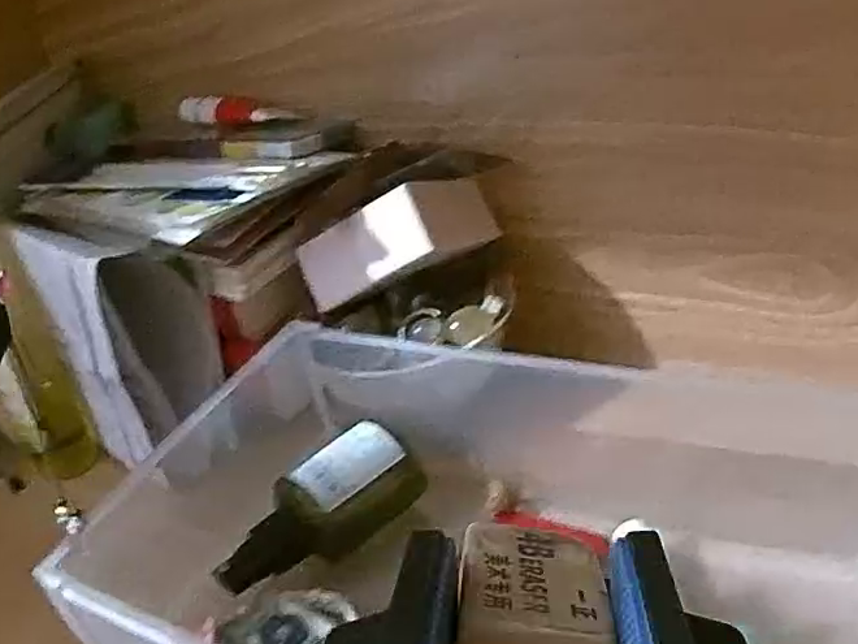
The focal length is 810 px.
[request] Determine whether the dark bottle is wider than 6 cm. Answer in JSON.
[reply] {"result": false}
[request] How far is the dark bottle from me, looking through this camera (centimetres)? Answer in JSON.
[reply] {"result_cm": 31.2}
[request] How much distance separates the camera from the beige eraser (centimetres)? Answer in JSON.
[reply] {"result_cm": 11.7}
